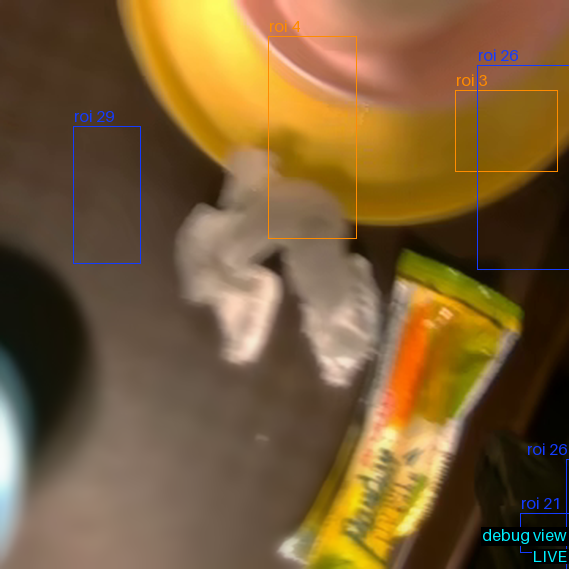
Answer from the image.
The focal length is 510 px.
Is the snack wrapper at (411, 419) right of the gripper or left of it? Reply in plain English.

From what I can see, right.

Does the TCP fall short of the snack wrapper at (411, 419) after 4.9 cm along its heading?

Yes.

